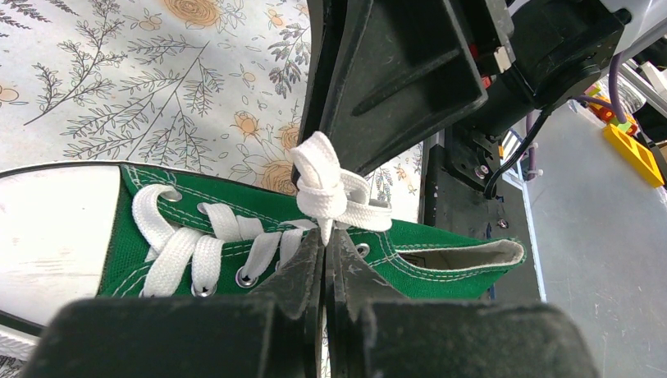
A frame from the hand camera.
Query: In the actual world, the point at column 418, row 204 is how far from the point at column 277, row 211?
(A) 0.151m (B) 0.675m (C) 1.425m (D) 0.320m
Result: A
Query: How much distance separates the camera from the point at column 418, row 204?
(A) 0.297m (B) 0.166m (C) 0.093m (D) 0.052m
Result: A
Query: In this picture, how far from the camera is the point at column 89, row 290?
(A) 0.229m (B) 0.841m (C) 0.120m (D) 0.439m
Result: C
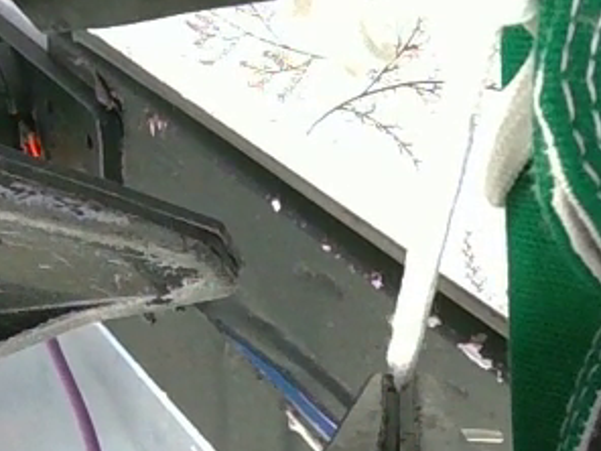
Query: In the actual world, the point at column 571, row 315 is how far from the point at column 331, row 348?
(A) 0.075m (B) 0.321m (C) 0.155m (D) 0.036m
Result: C
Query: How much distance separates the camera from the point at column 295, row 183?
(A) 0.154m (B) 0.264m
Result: B
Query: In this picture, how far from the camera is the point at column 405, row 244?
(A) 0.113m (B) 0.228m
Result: B
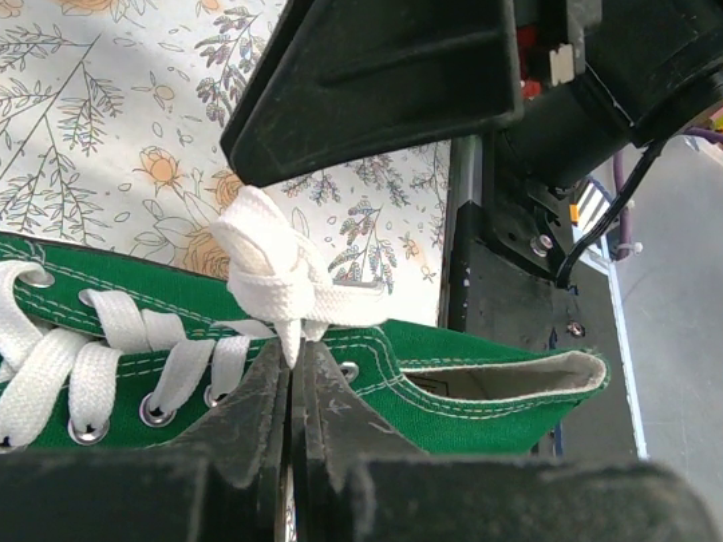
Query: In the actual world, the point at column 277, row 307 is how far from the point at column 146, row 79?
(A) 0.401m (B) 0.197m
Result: B
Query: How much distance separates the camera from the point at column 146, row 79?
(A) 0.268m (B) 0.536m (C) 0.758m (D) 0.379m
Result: A
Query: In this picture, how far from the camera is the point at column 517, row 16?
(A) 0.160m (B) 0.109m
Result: A
